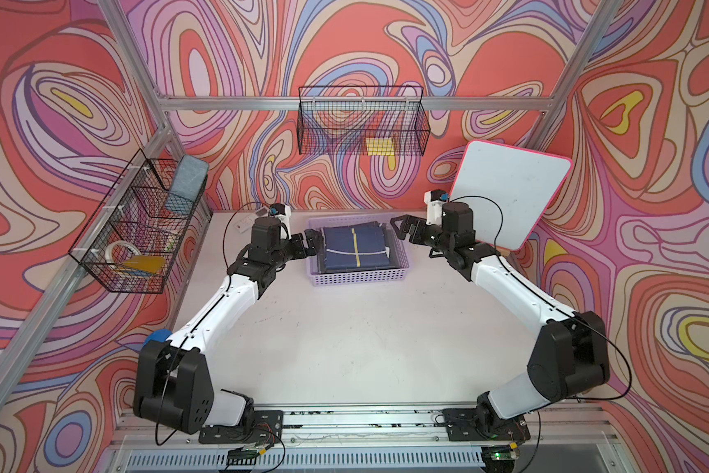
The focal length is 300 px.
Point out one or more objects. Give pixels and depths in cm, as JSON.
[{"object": "grey blue sponge block", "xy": [191, 174], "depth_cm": 82.2}]
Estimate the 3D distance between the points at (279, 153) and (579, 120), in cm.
90.7
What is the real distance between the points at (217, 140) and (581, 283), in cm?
118.7
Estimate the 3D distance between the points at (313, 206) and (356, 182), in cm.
21.0
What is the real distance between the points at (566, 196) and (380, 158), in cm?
58.1
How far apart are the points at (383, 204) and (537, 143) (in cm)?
56.1
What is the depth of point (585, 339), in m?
0.471
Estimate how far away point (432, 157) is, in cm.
109.0
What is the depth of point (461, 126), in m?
1.002
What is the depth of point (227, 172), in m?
1.121
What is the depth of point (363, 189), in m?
1.196
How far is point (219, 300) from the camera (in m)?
0.521
